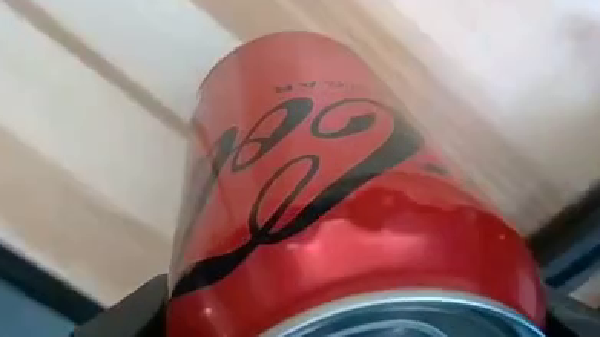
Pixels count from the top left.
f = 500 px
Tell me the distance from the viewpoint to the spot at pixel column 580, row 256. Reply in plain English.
From the viewpoint of this photo, the spot at pixel column 580, row 256 is 19.2 cm away.
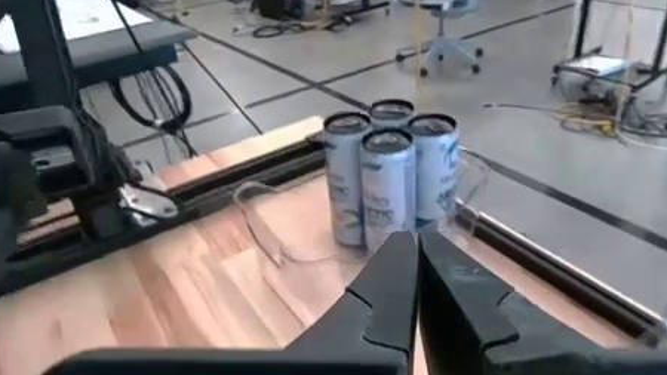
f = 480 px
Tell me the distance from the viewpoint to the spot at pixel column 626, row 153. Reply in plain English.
From the viewpoint of this photo, the spot at pixel column 626, row 153 is 230.2 cm away.
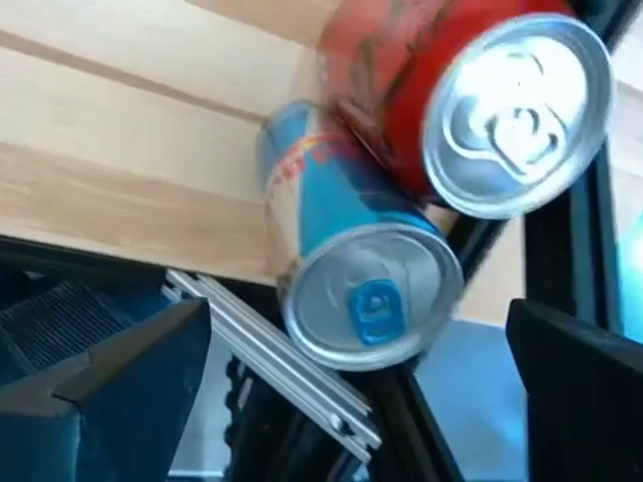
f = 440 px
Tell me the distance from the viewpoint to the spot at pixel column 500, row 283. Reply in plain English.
From the viewpoint of this photo, the spot at pixel column 500, row 283 is 31.1 cm away.
